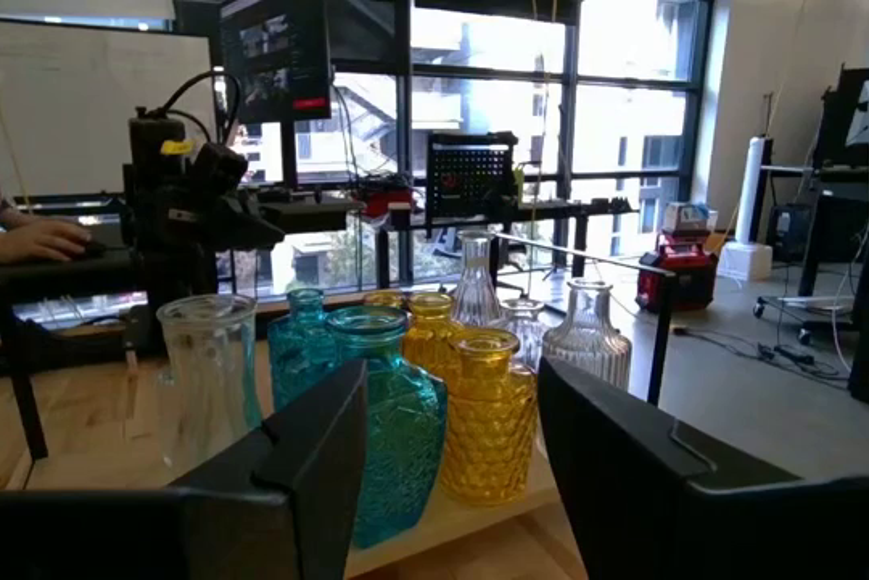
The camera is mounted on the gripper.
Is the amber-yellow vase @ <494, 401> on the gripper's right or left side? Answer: Right
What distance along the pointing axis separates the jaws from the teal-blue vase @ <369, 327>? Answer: 15.1 cm
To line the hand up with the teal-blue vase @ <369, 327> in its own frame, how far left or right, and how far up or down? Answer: 3.0 cm left and 5.8 cm down
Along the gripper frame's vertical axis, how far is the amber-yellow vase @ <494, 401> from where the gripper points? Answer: 11.0 cm down
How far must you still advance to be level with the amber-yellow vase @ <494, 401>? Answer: 16.4 cm
